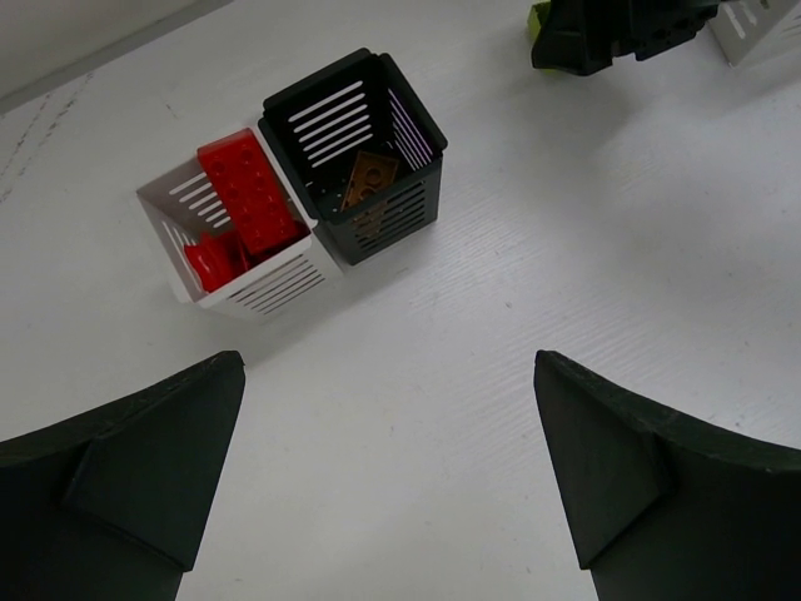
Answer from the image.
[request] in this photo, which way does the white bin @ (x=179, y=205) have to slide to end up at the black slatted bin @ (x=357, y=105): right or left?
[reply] right
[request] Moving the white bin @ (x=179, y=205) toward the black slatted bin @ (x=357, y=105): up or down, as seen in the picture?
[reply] up
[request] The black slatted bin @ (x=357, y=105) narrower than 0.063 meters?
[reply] no
